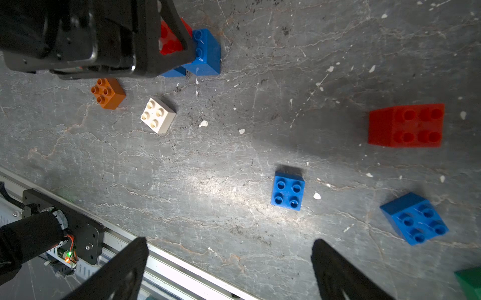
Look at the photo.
Suppose the picture is spun 180°: on which side of the white brick located at (157,115) does the square red brick located at (406,124) land, left or right? -> Left.
Which side of the photo is the white brick located at (157,115) not on, right or left? -> Right.
From the viewpoint of someone looking back toward the camera, is the square red brick located at (406,124) on their right or left? -> Left.
For someone facing the camera, would it be right to tell them the small blue brick located at (287,191) is on their left compared to the orange-brown brick located at (108,93)? -> Yes.
Does a band rising from the image's bottom edge touch the white brick located at (157,115) before it touches the small blue brick located at (287,191)? -> No.
If the image is turned a quarter turn clockwise, does the orange-brown brick located at (108,93) end up lower or higher than the small blue brick located at (287,191)? -> Higher.
